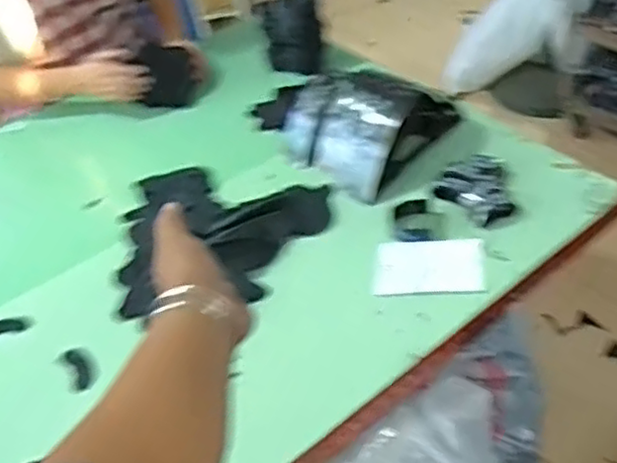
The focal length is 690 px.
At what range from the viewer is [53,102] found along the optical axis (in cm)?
144.9

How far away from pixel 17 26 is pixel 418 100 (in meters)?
0.832

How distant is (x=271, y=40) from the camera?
1458mm

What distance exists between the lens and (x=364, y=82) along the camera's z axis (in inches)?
47.98

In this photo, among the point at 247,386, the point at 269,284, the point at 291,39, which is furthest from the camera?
the point at 291,39

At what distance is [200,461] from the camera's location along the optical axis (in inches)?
16.46

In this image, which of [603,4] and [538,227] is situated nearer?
[538,227]

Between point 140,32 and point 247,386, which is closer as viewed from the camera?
point 247,386

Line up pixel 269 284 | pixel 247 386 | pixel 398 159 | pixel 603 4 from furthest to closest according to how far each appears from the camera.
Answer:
pixel 603 4
pixel 398 159
pixel 269 284
pixel 247 386

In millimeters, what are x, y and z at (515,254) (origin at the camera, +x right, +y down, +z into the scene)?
(311, 35, 999)

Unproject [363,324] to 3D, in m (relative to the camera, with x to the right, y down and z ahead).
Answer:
(0.081, 0.133, 0.978)

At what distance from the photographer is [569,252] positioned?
3.269 feet

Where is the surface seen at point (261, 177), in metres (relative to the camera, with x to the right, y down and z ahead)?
(-0.079, -0.097, 1.263)

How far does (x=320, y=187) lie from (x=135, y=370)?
79.1 centimetres

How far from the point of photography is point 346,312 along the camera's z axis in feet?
3.260

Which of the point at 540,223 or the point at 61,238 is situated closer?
the point at 540,223

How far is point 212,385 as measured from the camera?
45.8 centimetres

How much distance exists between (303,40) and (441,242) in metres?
0.652

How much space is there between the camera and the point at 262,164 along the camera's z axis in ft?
4.285

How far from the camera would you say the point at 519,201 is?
3.511 feet

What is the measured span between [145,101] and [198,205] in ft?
1.335

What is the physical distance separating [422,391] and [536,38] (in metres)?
1.820

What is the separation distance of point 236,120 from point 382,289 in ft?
1.924
